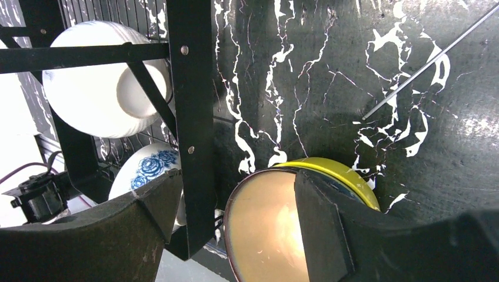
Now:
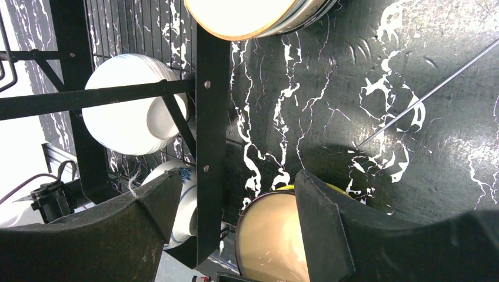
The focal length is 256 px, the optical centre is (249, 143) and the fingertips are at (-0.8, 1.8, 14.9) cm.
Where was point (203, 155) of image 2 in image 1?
[185, 135]
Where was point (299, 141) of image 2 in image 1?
[295, 114]
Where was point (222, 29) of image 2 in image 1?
out of view
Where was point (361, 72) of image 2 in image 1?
[367, 22]
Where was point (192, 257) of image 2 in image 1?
[184, 248]
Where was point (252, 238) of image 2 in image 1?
[244, 226]
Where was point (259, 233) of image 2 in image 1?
[252, 220]
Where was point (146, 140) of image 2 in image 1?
[123, 121]
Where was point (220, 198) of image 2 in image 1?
[211, 183]
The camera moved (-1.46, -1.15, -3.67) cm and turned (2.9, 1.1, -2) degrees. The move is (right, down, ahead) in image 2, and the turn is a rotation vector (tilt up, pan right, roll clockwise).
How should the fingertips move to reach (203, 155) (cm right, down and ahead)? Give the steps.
Same point in image 1: (185, 135)
Lens distortion: small
Without the rotation = (185, 135) rotated by (-2.9, -1.1, 2) degrees = (180, 146)
Shift in x = 180 - 203 = -23 px
Pixels from centre = 180 - 249 = -69 px
Depth = (focal length * move right - pixels from centre * move ahead) / shift = (256 * (-1.46) - (-69) * (-3.67)) / (-23) = (-373.76 - 253.23) / (-23) = -626.99 / (-23) = 27.3 cm
Right of the camera = (x - centre x) * depth / focal length = (203 - 249) * 27.3 / 256 = -4.9 cm
Down from the camera = (y - centre y) * depth / focal length = (155 - 143) * 27.3 / 256 = 1.3 cm
Offset = (right, down, depth) - fingertips = (-4.9, 1.3, 27.3) - (-0.8, 1.8, 14.9) = (-4.1, -0.5, 12.4) cm
Between the fingers? no
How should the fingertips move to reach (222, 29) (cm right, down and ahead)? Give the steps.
Same point in image 1: out of view, so can't triangulate
Estimated depth ~ 17.0 cm
Right of the camera = (x - centre x) * depth / focal length = (222 - 249) * 17.0 / 256 = -1.8 cm
Down from the camera = (y - centre y) * depth / focal length = (29 - 143) * 17.0 / 256 = -7.6 cm
Offset = (right, down, depth) - fingertips = (-1.8, -7.6, 17.0) - (-0.8, 1.8, 14.9) = (-1.0, -9.4, 2.1) cm
Between the fingers? no
